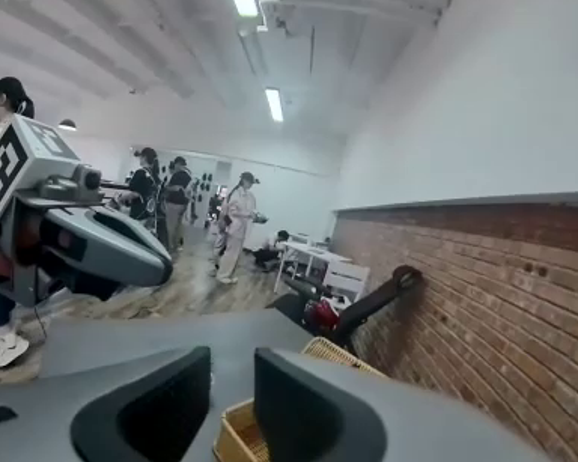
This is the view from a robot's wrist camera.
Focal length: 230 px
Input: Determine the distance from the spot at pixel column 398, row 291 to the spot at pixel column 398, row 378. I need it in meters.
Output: It's about 0.55 m.
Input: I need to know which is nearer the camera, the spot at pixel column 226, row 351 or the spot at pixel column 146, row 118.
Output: The spot at pixel column 226, row 351 is nearer.
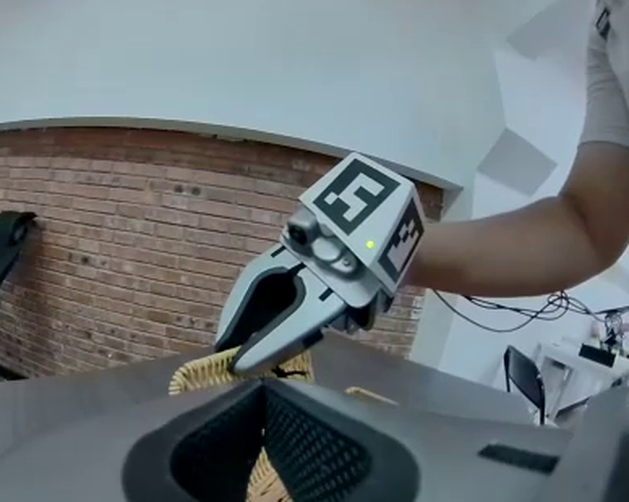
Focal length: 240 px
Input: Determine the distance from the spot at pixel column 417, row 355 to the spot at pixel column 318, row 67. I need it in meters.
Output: It's about 1.28 m.
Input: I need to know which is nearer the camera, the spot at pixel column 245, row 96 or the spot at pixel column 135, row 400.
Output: The spot at pixel column 135, row 400 is nearer.
